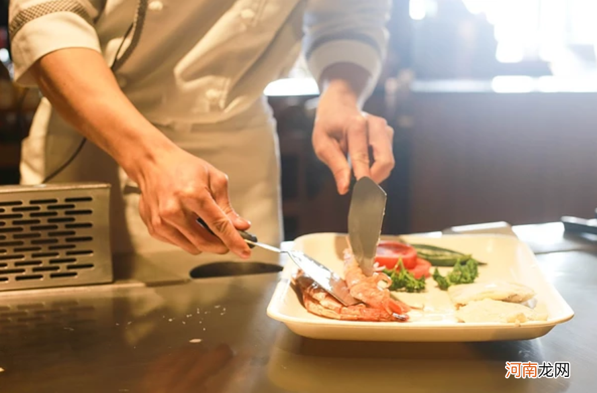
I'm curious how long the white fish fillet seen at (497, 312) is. around 93 millimeters
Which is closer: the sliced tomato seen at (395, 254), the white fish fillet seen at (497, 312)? the white fish fillet
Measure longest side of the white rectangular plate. around 315 millimeters
